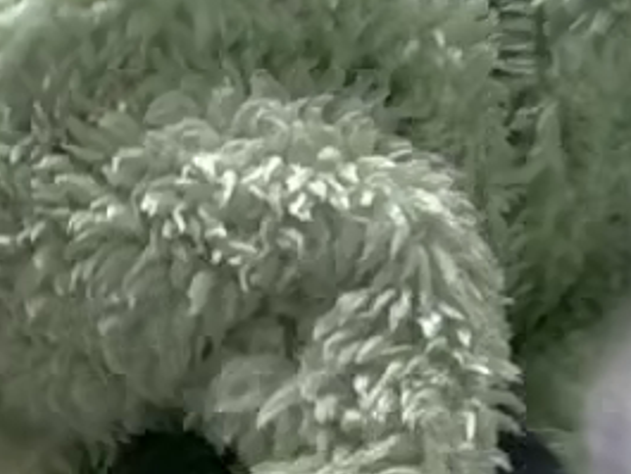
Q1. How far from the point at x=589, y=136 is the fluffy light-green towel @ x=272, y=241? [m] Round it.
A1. Somewhere around 0.03 m.

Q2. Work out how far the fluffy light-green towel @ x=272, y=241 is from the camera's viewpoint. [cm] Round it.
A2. About 7 cm from the camera.

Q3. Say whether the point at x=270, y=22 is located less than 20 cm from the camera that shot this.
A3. Yes.

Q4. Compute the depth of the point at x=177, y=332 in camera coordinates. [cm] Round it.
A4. About 7 cm from the camera.

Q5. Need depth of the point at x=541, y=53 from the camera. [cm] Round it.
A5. About 8 cm.

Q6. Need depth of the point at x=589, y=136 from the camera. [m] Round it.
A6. 0.08 m from the camera.

